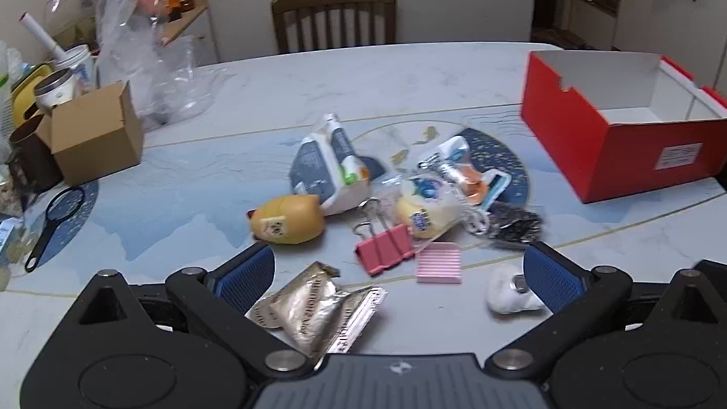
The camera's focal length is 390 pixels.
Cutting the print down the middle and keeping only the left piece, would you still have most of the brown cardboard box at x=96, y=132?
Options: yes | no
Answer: yes
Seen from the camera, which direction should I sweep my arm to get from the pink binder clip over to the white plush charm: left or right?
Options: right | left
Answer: right
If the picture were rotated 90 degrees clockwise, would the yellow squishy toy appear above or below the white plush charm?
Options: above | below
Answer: above
